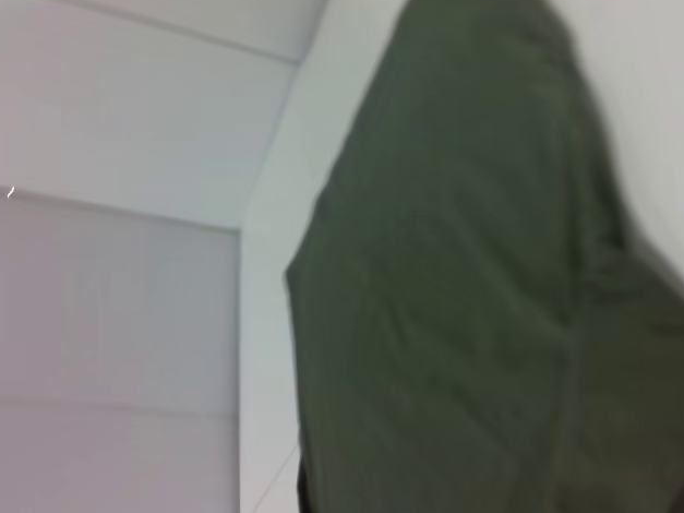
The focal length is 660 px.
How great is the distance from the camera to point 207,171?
3.960 ft

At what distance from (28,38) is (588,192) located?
0.917 meters

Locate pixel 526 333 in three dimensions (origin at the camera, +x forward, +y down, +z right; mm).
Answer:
(370, 43, 103)

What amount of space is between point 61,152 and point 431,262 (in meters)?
0.858

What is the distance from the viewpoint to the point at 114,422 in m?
1.010

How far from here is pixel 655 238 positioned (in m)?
0.298

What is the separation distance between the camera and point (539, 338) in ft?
1.175

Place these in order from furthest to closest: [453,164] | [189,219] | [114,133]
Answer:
[189,219]
[114,133]
[453,164]

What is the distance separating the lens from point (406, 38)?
0.633m

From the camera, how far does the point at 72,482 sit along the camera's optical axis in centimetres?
93.5

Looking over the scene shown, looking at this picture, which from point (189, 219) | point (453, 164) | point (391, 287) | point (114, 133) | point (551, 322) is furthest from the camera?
point (189, 219)

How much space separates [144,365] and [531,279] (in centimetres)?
84.9

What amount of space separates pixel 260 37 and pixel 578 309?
0.816 metres

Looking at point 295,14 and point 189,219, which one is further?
point 189,219

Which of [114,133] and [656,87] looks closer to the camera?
[656,87]

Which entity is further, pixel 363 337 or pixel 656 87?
pixel 363 337

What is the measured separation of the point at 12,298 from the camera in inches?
41.94

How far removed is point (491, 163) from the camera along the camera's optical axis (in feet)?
1.445

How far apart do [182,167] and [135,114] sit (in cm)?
13.3

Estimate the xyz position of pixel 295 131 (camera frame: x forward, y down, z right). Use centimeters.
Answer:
(102.2, -19.3, -7.2)

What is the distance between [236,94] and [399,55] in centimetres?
50.4

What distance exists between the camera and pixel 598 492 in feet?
0.978

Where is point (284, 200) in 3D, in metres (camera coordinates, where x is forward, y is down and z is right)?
(1.012, -0.086, -0.089)
